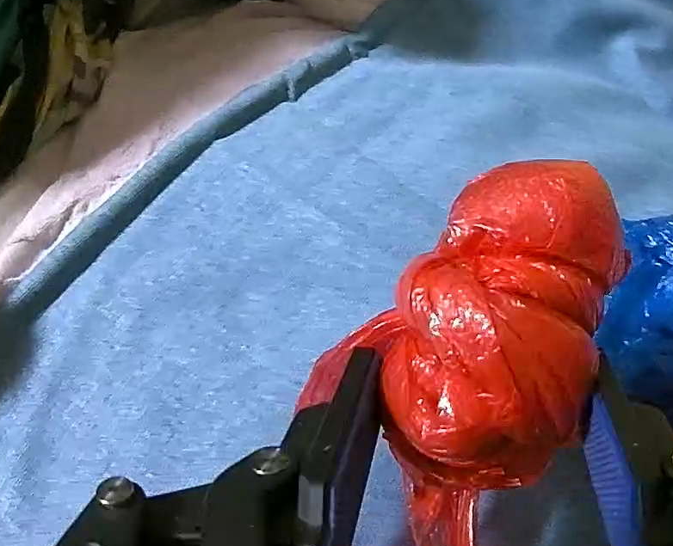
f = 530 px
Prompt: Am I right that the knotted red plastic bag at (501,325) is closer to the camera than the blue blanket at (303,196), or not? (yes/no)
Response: Yes

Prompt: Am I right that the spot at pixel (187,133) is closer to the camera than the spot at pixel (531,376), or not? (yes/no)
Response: No

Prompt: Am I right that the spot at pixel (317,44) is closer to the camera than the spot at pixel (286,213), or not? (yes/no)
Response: No

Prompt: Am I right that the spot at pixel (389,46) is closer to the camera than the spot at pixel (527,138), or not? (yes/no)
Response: No

